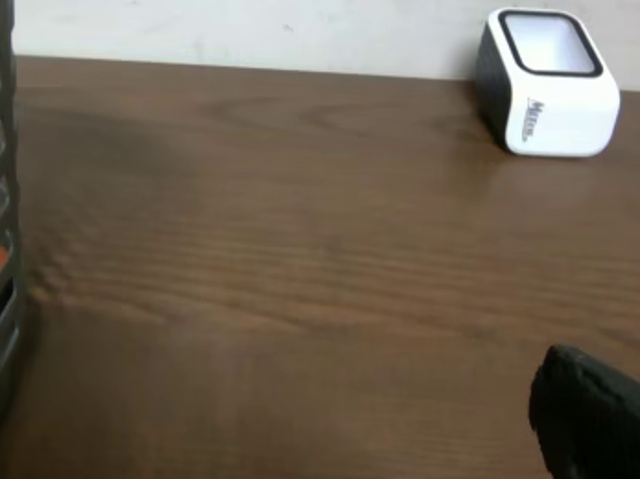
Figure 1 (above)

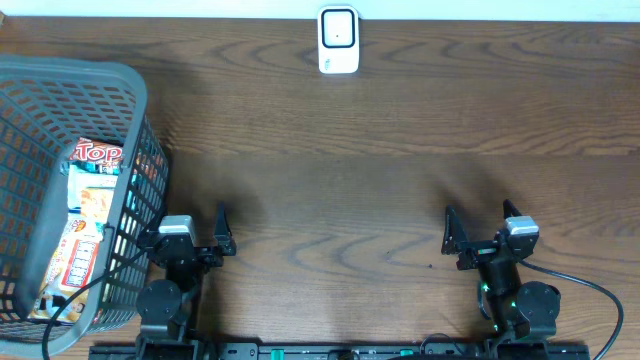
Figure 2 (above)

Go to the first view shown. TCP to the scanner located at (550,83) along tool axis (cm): 36.2
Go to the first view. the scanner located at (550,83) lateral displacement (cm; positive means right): 23.1
